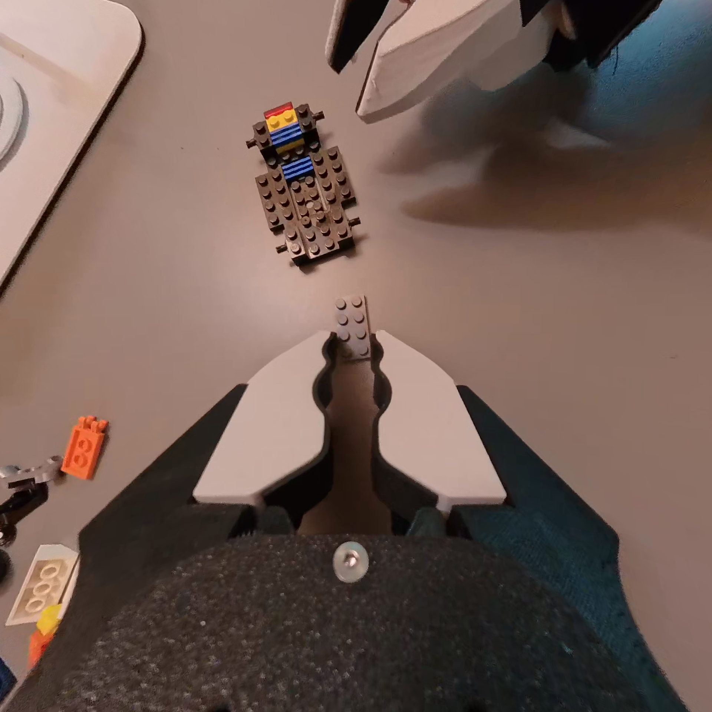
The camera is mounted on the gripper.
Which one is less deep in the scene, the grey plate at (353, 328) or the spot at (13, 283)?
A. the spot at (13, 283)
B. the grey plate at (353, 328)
B.

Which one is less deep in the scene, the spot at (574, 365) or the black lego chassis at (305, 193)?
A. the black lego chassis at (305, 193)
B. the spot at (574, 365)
B.

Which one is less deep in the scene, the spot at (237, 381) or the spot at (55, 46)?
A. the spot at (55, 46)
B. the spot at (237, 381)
B.

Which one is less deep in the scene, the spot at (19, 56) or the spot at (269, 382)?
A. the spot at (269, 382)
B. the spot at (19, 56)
A.

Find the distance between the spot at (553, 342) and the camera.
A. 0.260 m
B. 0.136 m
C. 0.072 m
B.

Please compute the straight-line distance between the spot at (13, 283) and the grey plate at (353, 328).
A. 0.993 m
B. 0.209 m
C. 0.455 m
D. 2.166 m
B.

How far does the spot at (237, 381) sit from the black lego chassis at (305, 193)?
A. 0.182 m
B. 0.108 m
B.

